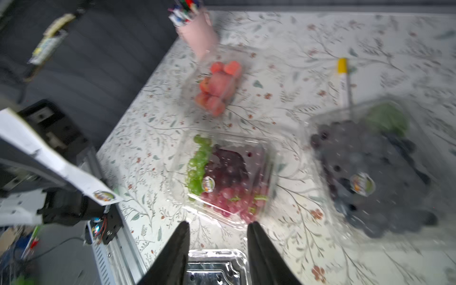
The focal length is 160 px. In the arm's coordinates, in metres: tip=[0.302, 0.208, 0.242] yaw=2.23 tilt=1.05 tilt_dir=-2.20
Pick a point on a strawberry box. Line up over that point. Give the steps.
Strawberry box: pixel (218, 86)
Going straight down, the gripper lands at: (279, 236)
Gap right in the picture ≈ -0.082 m
Gap up in the picture ≈ 0.294 m
Picture right, in the arm's axes = (cos(yaw), sin(yaw)) = (cos(2.23), sin(2.23)) = (-0.612, 0.790)
Picture up, in the arm's axes = (-sin(yaw), cos(yaw)) = (-0.790, -0.612)
Move = gap right × picture right + gap up × picture up = -0.082 × (-0.612, 0.790) + 0.294 × (-0.790, -0.612) = (-0.182, -0.245) m
Goal = tip + move = (0.302, 0.208) + (-0.182, -0.245) = (0.120, -0.037) m
Distance to move = √((-0.182)² + (-0.245)²) = 0.305 m
Lined up to begin with (within 0.02 m)? 0.305 ≥ 0.02, so no
